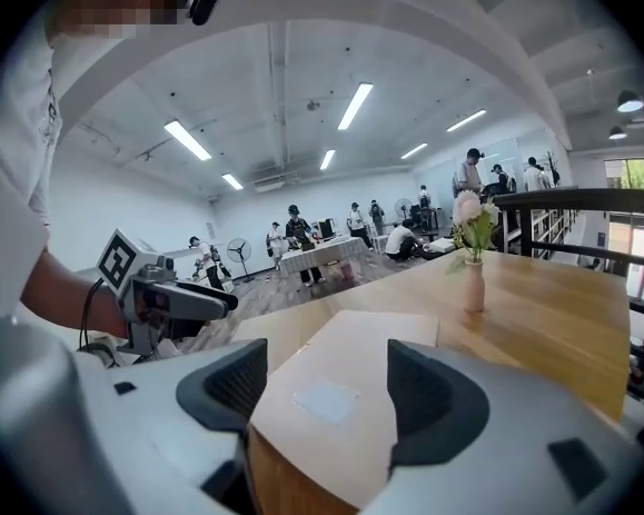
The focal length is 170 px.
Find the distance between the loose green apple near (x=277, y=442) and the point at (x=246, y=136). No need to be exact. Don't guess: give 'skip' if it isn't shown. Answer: skip
Locate the vase and estimate the distance from the camera (m). Don't guess: give 'skip' if it isn't shown. Answer: (x=474, y=274), 0.3 m
Is it the point at (x=209, y=119) or the point at (x=313, y=127) that's closer to the camera? Answer: the point at (x=209, y=119)
For this image, is the point at (x=287, y=344) less than 0.2 m away from the camera? (Y/N) Answer: N
